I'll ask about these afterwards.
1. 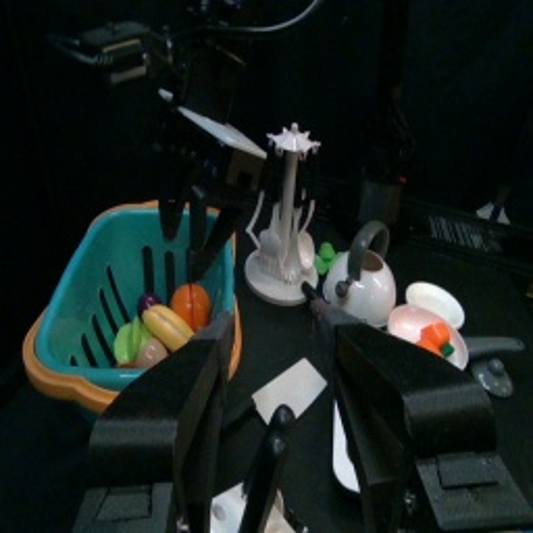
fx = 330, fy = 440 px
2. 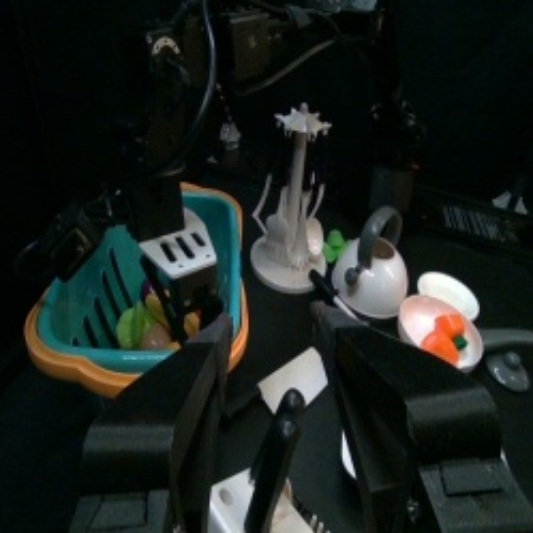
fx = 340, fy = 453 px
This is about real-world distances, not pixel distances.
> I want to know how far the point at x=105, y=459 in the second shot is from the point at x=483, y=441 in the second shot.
The 3D distance between the point at x=105, y=459 in the second shot and the point at x=483, y=441 in the second shot comes to 80 mm.
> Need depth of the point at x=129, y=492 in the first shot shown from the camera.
The depth of the point at x=129, y=492 in the first shot shown is 70 mm.
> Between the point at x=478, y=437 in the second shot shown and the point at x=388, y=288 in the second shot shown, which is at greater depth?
Of the point at x=478, y=437 in the second shot shown and the point at x=388, y=288 in the second shot shown, the one farther from the camera is the point at x=388, y=288 in the second shot shown.
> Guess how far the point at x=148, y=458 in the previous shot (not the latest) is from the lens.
The scene depth at the point at x=148, y=458 in the previous shot (not the latest) is 70 mm.
